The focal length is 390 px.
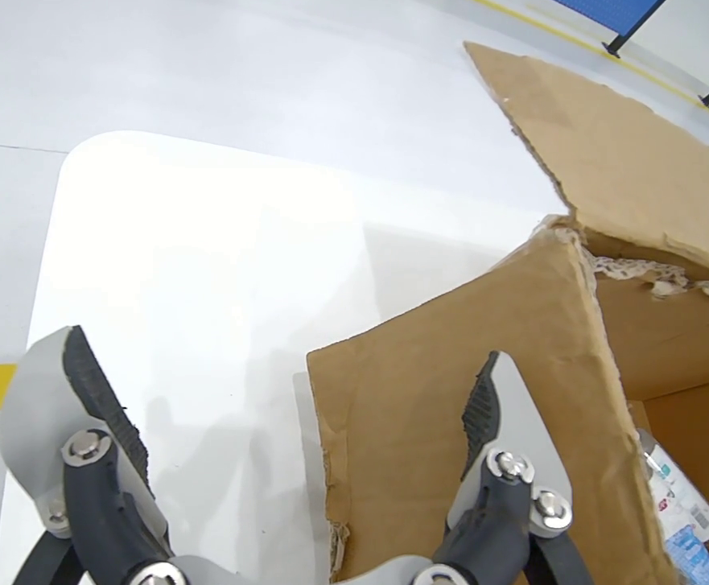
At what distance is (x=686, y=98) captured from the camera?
145.94 inches

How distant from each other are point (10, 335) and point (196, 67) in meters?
1.065

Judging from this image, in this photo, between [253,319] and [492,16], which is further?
[492,16]

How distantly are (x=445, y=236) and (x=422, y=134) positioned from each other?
1431 millimetres

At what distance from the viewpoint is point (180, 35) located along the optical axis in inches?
54.05

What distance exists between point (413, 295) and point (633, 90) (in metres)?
3.713

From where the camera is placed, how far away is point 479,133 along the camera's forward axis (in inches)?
73.06

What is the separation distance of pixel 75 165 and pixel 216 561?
0.257 m

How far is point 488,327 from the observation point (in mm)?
141

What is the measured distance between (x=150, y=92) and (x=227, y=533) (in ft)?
4.542

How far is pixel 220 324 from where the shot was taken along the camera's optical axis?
23.1cm

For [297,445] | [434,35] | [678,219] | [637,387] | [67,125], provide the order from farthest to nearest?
[434,35] → [67,125] → [637,387] → [297,445] → [678,219]

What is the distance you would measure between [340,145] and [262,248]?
1248 millimetres

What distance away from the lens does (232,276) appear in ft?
0.822

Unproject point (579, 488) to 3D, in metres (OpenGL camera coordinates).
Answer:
(0.059, -0.051, -0.102)

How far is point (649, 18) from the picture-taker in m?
3.196

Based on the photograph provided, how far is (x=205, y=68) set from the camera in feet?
4.380

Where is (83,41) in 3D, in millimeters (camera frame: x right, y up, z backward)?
(-865, 818, -1178)

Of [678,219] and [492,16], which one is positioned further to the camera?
[492,16]

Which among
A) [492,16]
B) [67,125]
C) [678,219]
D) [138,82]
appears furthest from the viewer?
[492,16]

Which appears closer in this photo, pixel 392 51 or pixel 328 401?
pixel 328 401

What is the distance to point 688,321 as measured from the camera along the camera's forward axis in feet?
0.655

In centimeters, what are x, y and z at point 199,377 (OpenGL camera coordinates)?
(-8.9, -4.9, -20.9)
